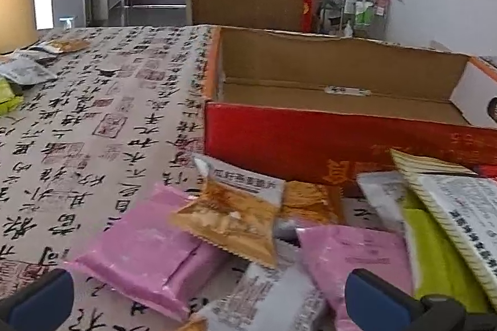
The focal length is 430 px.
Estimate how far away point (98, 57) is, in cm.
59.0
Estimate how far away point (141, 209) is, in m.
0.258
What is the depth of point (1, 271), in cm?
23.2
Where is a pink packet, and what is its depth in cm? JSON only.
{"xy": [150, 261], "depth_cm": 22.1}
